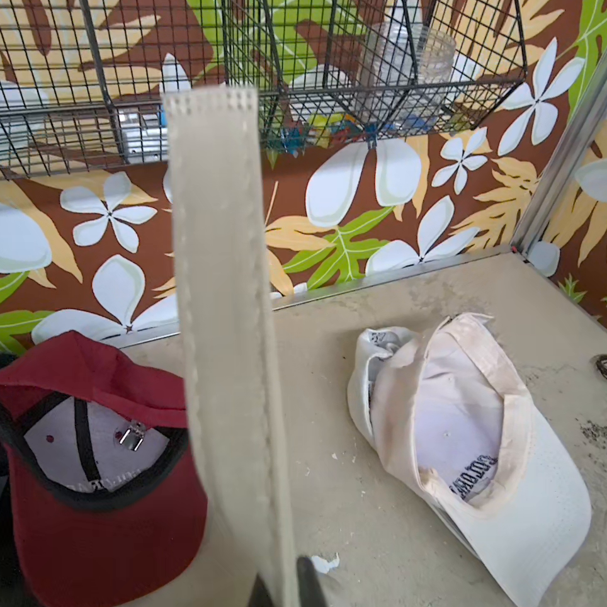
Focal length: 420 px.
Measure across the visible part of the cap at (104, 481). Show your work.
Actual size ~ 23.5 cm
Edge pixels: (65, 333), (135, 598)
Size in the image = sqrt((135 - 65)**2 + (598 - 333)**2) = 274 px
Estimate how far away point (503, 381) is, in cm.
48.1
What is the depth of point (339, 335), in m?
0.601
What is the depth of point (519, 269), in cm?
74.0
